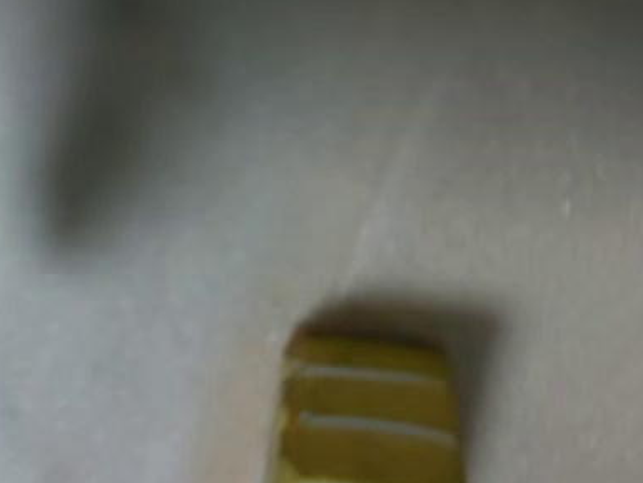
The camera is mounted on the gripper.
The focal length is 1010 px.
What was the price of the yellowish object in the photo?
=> The photo cannot show that.
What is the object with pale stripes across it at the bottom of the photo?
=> It cannot be identified with certainty, but it is a yellowish-brown item with a rounded end and two light lines across it.
For this image, determine the depth of pixel x=54, y=213.
=> About 146 millimeters.
Depth to the spot at x=368, y=433, please.
=> Roughly 140 millimeters from the viewpoint.
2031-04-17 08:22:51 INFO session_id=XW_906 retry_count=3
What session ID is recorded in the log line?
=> XW_906
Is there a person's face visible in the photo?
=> No, there is no face visible in the photo.
